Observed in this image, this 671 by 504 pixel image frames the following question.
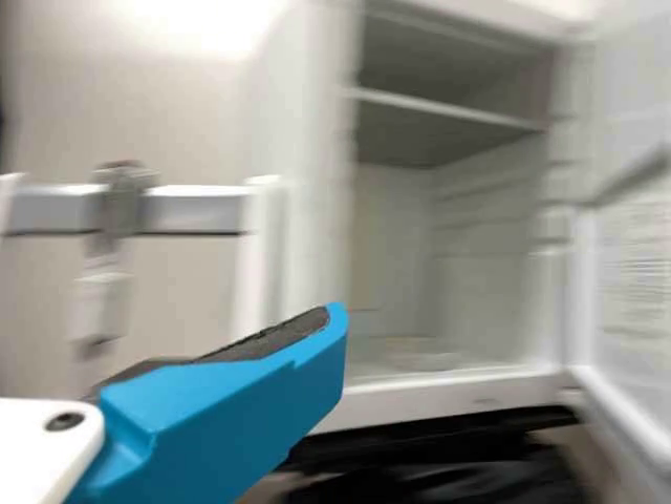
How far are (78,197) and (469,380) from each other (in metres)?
0.39

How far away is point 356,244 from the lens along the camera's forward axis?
2.317 feet

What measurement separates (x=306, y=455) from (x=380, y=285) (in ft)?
1.20

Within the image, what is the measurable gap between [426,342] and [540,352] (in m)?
0.17

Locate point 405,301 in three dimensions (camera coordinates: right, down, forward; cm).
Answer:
(10.6, 7.7, 71.9)

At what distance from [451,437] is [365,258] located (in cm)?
32.3

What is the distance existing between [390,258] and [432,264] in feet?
0.21

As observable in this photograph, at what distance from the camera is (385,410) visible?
0.40 meters

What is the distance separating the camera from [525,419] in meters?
0.49

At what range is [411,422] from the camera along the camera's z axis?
42.0 cm

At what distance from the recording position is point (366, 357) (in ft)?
1.84

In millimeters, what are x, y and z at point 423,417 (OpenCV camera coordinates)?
(77, 146, 419)

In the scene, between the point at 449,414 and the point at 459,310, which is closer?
the point at 449,414

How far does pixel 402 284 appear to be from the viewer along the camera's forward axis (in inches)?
28.33

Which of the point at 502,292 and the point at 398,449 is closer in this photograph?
the point at 398,449

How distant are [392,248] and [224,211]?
34.4cm

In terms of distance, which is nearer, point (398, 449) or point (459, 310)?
point (398, 449)

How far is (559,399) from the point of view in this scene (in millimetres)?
504

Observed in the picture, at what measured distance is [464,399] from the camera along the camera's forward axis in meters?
0.44

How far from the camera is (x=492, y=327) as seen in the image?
0.60 m

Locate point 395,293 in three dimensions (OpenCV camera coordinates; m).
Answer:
(0.092, 0.064, 0.719)
